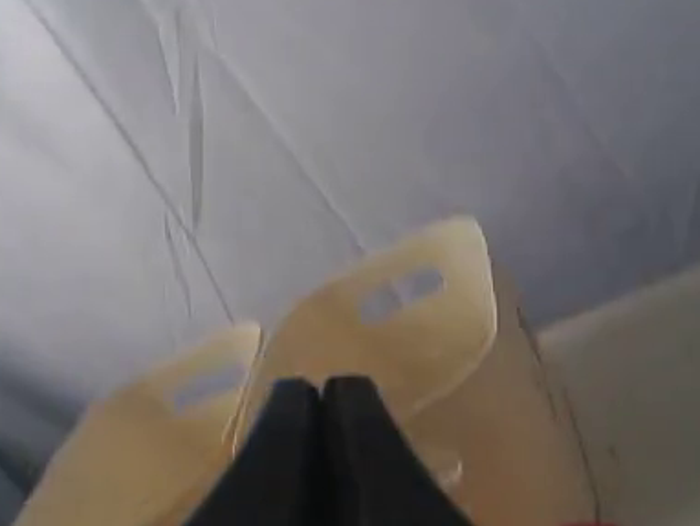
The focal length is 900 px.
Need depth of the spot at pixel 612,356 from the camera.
67.1 cm
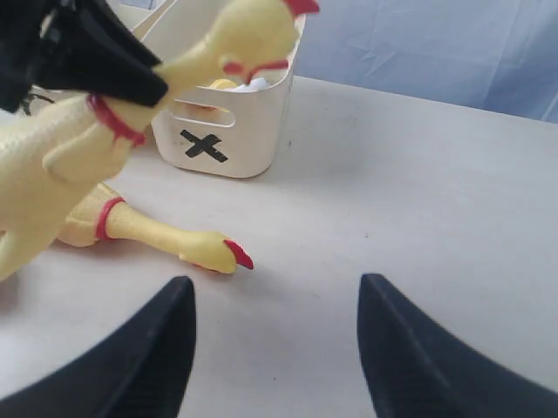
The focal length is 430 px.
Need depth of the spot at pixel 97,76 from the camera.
22.3 cm
